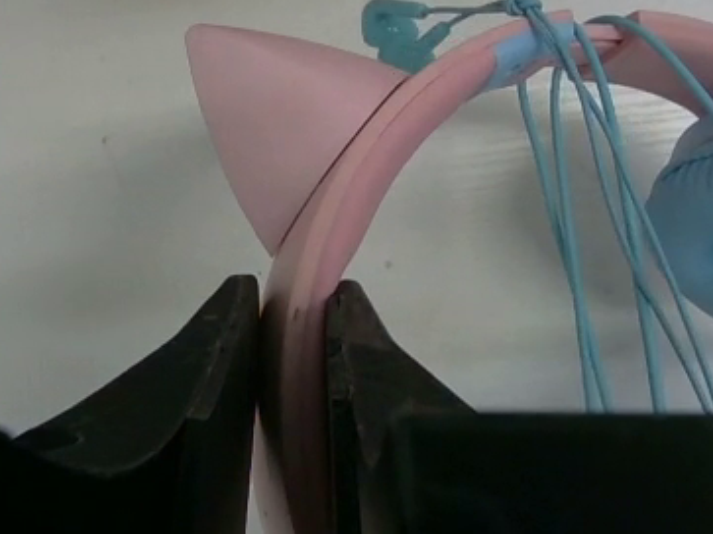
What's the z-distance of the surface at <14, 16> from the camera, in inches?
Estimated at 11.8 in.
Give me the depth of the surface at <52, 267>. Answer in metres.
The surface at <52, 267> sits about 0.311 m away.
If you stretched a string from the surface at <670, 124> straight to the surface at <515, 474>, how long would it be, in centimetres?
29.2 cm
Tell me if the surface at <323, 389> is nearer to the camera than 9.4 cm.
No.
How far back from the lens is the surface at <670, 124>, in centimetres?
The surface at <670, 124> sits about 29.6 cm away.
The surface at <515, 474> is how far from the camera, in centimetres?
Somewhere near 3.4 cm.
